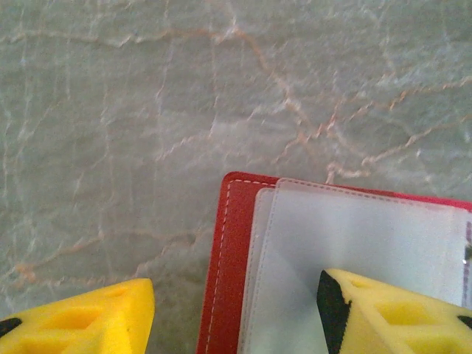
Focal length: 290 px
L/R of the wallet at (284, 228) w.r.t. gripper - Right
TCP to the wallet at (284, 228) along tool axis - 0.5 inches
